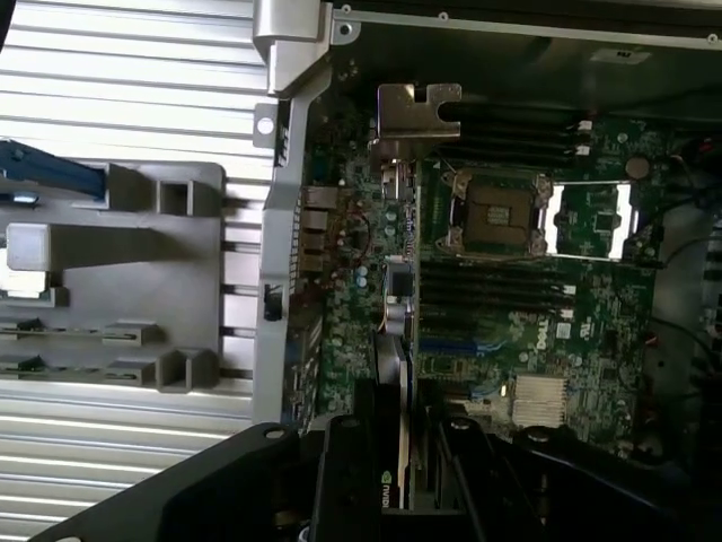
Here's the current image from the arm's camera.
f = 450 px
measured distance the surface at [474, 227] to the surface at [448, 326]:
9 cm.
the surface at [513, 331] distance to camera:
39 cm.
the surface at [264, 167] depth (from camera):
40 cm.
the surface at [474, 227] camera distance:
38 cm.
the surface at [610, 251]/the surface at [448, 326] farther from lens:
The surface at [448, 326].
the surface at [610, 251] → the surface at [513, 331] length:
10 cm.
